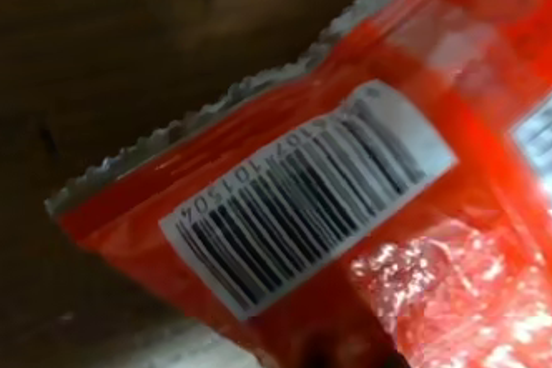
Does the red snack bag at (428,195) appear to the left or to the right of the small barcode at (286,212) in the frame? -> right
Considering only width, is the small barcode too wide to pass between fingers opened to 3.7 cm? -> No
